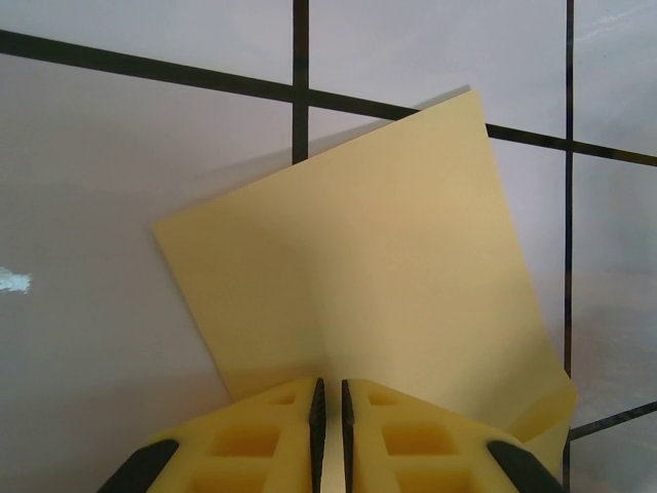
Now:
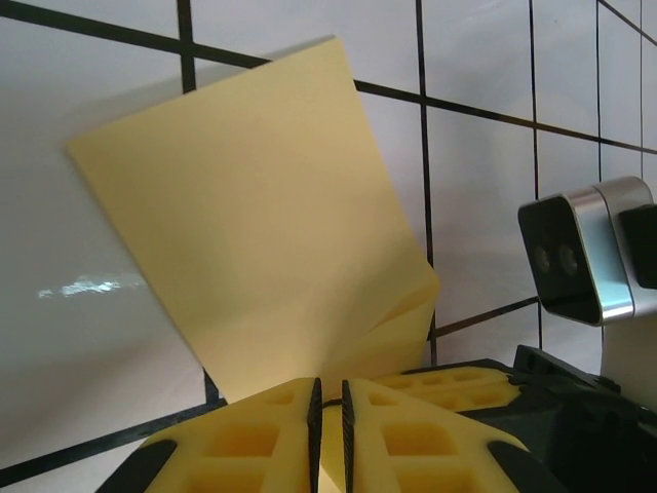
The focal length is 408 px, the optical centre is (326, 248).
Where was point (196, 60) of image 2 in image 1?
[311, 110]
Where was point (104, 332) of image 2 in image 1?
hidden
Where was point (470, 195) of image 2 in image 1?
[620, 263]
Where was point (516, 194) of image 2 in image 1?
out of view
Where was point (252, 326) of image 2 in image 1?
hidden
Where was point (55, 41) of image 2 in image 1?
[147, 94]
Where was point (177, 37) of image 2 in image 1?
[289, 81]
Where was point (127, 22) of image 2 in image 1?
[231, 66]
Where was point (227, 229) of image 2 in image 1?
[331, 320]
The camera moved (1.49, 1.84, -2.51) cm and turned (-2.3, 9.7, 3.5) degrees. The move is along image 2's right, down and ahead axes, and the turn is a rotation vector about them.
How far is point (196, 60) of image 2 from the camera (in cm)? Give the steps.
Same point in image 1: (311, 110)
Lens distortion: small
Without the rotation = (311, 110) rotated by (2.3, -9.7, -3.5) degrees = (231, 91)
Disparity in x = 231 - 196 = 35 px
Pixels from centre = 231 - 326 = -95 px
Depth = (focal length · move right - pixels from centre · move ahead) / disparity = (408 · 1.49 - (-95) · (-2.51)) / 35 = (607.92 - 238.45) / 35 = 369.47 / 35 = 10.6 cm
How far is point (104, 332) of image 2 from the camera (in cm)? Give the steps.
Same point in image 1: hidden, so can't triangulate
Depth by eye ≈ 9.8 cm
